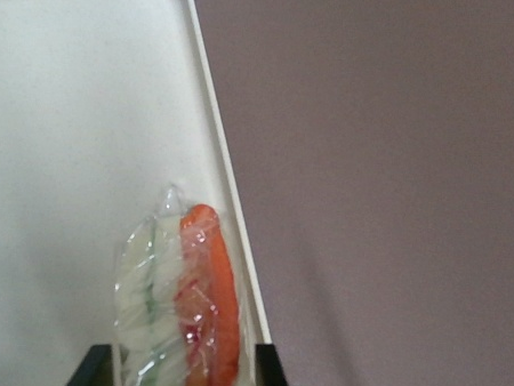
Prompt: Which way must you shift to be aligned with the tray at (x=16, y=107): left or right?
(A) left (B) right
Response: A

Prompt: Looking at the wrist camera feed, what's the up/down separation between the tray at (x=16, y=107) and the gripper's pointing line?
(A) 0.096 metres up (B) 0.096 metres down
Response: A

Prompt: Find: distance between gripper tips and the sandwich at (x=187, y=302).
(A) 0.085 metres (B) 0.060 metres (C) 0.030 metres (D) 0.042 metres
Response: C

Prompt: Approach-axis distance from fingertips to the tray at (x=16, y=107), please.
(A) 0.079 metres (B) 0.030 metres (C) 0.019 metres (D) 0.049 metres
Response: A

